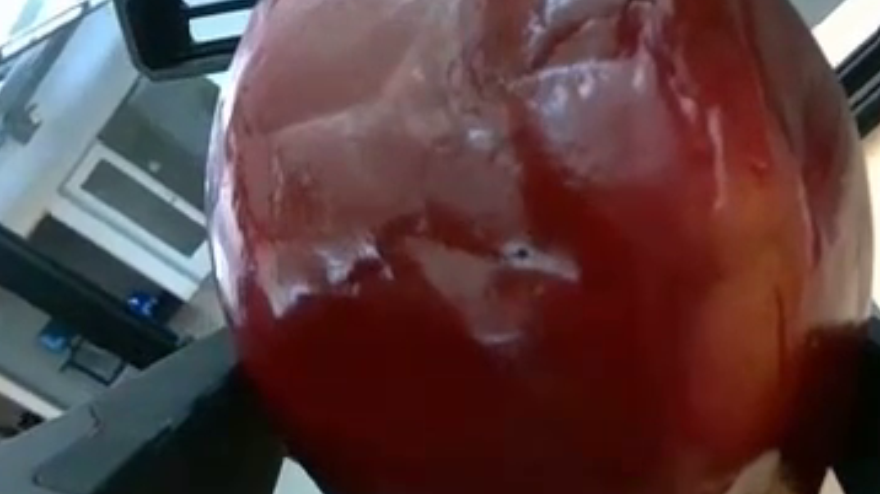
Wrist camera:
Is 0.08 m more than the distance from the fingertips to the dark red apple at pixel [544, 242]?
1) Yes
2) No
1)
